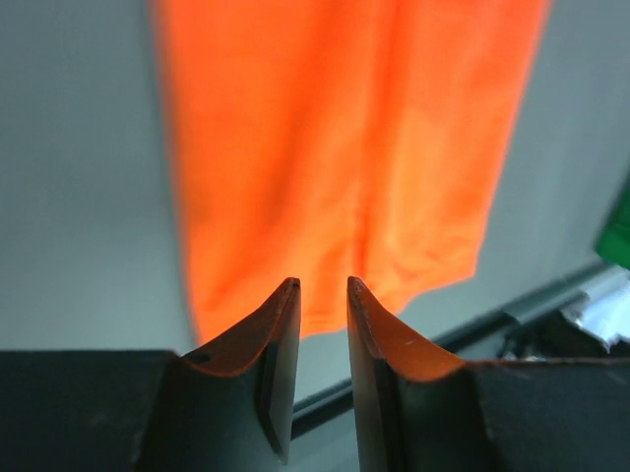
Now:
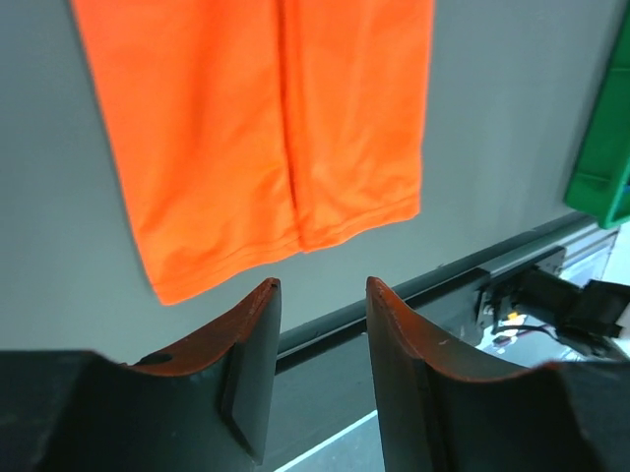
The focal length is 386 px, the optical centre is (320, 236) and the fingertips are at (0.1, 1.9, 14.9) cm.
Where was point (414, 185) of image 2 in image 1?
[474, 246]
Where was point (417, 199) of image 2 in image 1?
[475, 259]
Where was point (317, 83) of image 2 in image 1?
[405, 144]
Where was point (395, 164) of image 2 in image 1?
[459, 225]
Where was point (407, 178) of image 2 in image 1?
[468, 239]
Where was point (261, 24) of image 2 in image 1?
[364, 83]
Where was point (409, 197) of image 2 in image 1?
[466, 257]
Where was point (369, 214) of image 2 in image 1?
[427, 276]
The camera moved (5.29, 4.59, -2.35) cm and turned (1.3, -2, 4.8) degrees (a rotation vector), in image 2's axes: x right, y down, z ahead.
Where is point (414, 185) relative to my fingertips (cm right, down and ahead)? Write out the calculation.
Match in image 1: (474, 246)
Lens distortion: small
Without the rotation = (474, 246) rotated by (-1.3, 2, -4.8) degrees = (491, 241)
Shift in x = 491 − 414 = 77 px
Pixels from centre = 491 − 320 = 171 px
Depth = (focal length × move right − pixels from centre × move ahead) / shift = (386 × 5.29 − 171 × (-2.35)) / 77 = (2041.94 − (-401.85)) / 77 = 2443.79 / 77 = 31.7 cm
Right of the camera = (x − centre x) × depth / focal length = (414 − 320) × 31.7 / 386 = 7.7 cm
Down from the camera = (y − centre y) × depth / focal length = (185 − 236) × 31.7 / 386 = -4.2 cm
From the fingertips = (right, down, depth) − fingertips = (7.7, -4.2, 31.7) − (0.1, 1.9, 14.9) = (7.6, -6.1, 16.8) cm
Between the fingers? no
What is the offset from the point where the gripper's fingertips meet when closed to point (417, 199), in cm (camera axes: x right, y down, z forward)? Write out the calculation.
Match in image 1: (475, 259)
Lens distortion: small
Without the rotation = (475, 259) rotated by (-1.3, 2, -4.8) degrees = (493, 254)
Shift in x = 493 − 417 = 76 px
Pixels from centre = 493 − 320 = 173 px
Depth = (focal length × move right − pixels from centre × move ahead) / shift = (386 × 5.29 − 173 × (-2.35)) / 76 = (2041.94 − (-406.55)) / 76 = 2448.49 / 76 = 32.2 cm
Right of the camera = (x − centre x) × depth / focal length = (417 − 320) × 32.2 / 386 = 8.1 cm
Down from the camera = (y − centre y) × depth / focal length = (199 − 236) × 32.2 / 386 = -3.1 cm
From the fingertips = (right, down, depth) − fingertips = (8.1, -3.1, 32.2) − (0.1, 1.9, 14.9) = (8.0, -5.0, 17.3) cm
Between the fingers? no
